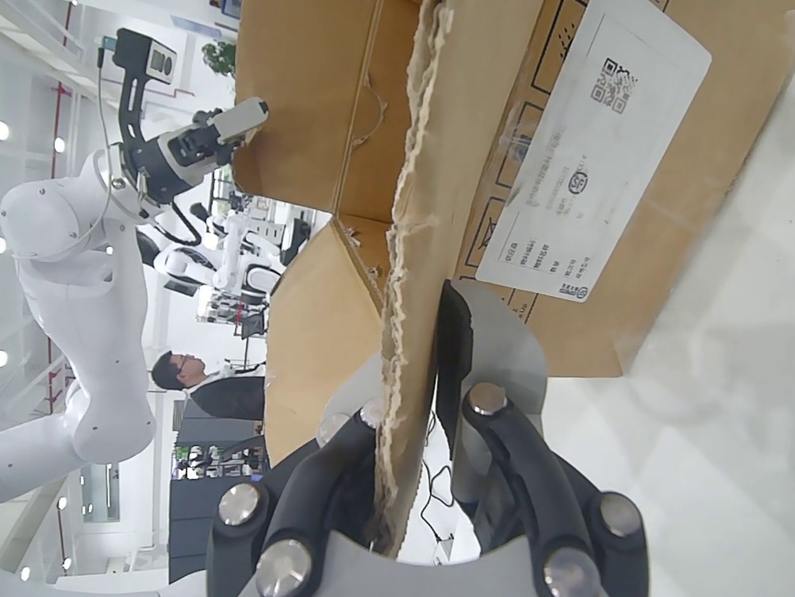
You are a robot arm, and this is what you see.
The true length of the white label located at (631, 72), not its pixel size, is 12.5 cm.
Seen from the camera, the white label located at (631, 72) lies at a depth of 14.6 cm.
